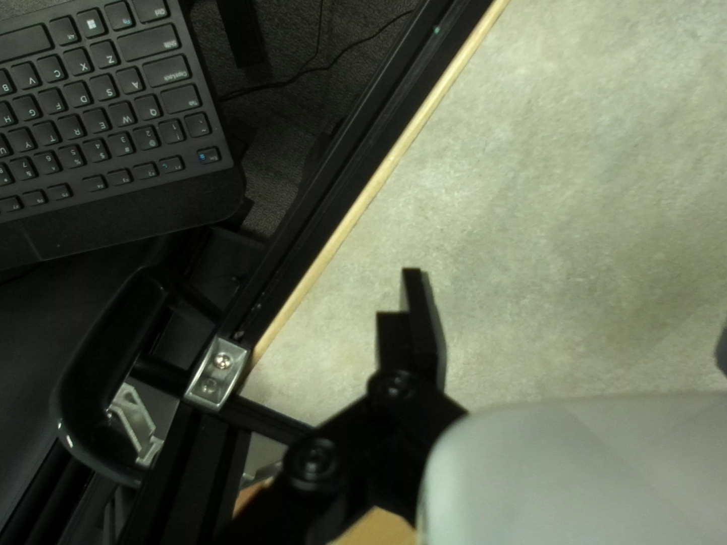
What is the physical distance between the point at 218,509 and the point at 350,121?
0.18 m

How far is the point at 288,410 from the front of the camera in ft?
0.97

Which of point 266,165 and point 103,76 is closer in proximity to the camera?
point 103,76

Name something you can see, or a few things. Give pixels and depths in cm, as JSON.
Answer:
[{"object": "keyboard", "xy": [42, 111], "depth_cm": 36.7}]

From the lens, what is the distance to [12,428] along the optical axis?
0.60 m

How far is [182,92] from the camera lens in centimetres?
36.3

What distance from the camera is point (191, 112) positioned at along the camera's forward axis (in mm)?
370

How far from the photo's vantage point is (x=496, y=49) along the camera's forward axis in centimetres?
20.6

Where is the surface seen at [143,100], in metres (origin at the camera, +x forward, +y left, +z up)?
(0.365, 0.150, 0.117)

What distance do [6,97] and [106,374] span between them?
0.21 m

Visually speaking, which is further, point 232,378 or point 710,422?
point 232,378

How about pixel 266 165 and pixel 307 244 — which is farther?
pixel 266 165

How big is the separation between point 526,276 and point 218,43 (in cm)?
92.9

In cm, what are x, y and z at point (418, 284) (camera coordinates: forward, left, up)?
(13.6, -1.4, -0.3)

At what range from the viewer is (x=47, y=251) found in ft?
1.43

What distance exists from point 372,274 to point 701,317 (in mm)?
168

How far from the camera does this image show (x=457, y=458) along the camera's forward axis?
7.5 cm

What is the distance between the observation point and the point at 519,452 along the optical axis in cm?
7.4
